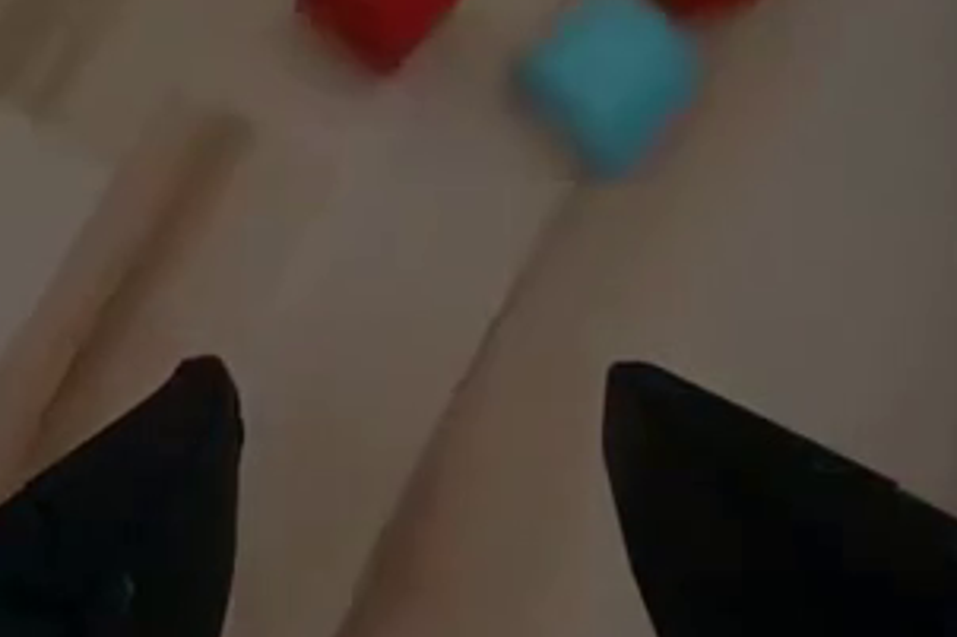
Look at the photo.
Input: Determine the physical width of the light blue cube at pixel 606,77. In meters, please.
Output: Roughly 0.037 meters
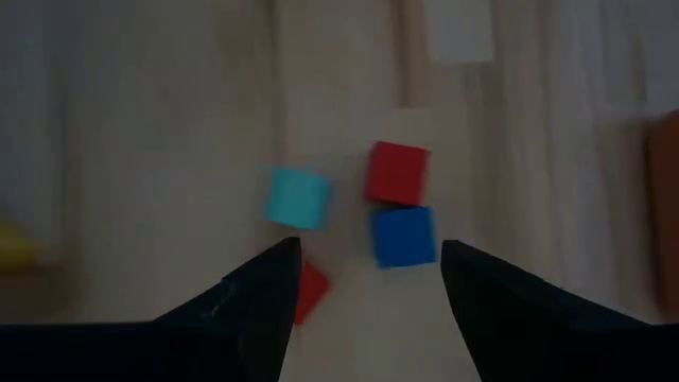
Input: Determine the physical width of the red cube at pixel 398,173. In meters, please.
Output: Roughly 0.032 meters
